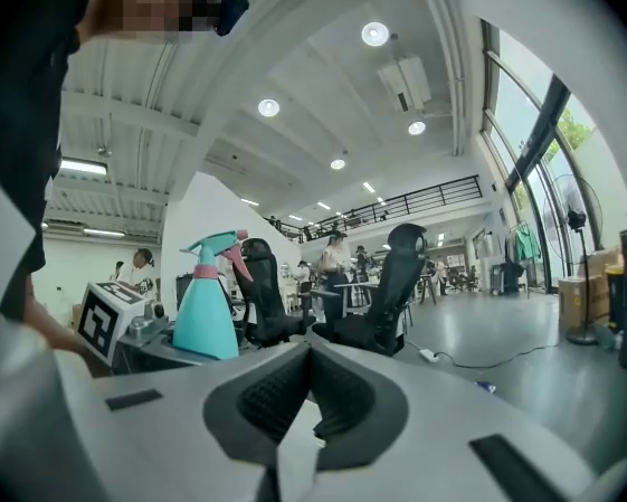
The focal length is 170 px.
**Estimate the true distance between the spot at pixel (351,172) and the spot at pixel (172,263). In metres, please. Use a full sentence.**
The straight-line distance between the spot at pixel (351,172) and the spot at pixel (172,263) is 6.688 metres.

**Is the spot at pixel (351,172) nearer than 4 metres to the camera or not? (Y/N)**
N

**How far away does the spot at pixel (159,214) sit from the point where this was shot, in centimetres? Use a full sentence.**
Relative to the camera, the spot at pixel (159,214) sits at a depth of 315.4 centimetres.

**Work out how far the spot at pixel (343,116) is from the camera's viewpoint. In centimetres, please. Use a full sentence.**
The spot at pixel (343,116) is at a depth of 423.4 centimetres.

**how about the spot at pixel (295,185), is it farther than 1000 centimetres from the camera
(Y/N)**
N

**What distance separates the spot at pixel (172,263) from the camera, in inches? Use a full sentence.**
From where the picture was taken, the spot at pixel (172,263) is about 91.6 inches away.

